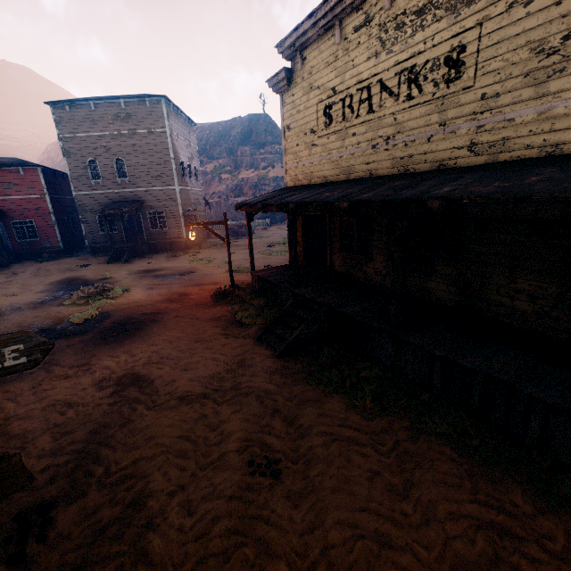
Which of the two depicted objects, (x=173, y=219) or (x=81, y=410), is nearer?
(x=81, y=410)

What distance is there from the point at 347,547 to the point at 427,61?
28.7 ft

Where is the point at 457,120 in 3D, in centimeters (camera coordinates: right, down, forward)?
(359, -344, 596)

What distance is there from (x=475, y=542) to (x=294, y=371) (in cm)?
401

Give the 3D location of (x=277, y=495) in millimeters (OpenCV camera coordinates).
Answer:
(-103, 2852, 3875)

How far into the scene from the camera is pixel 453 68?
582cm

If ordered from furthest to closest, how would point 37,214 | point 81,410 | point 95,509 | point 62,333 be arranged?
point 37,214 → point 62,333 → point 81,410 → point 95,509

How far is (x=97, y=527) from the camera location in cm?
363

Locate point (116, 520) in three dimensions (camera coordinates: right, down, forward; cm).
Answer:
(-219, 305, 370)

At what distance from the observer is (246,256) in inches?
797

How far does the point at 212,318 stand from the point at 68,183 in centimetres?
2685

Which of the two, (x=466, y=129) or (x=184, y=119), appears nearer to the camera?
(x=466, y=129)

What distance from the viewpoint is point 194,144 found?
27.8 m

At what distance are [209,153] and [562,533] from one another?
64.0 m

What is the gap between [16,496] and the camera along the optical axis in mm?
4090

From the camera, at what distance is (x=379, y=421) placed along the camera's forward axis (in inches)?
198

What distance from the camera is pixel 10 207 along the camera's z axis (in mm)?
21109

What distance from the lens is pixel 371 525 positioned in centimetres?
347

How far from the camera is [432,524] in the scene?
343cm

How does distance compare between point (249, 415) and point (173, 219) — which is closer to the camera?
point (249, 415)

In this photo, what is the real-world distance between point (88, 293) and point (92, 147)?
14.9m

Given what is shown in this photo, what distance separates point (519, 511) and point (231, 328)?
7301 millimetres

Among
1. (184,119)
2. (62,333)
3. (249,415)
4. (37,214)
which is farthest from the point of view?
(184,119)
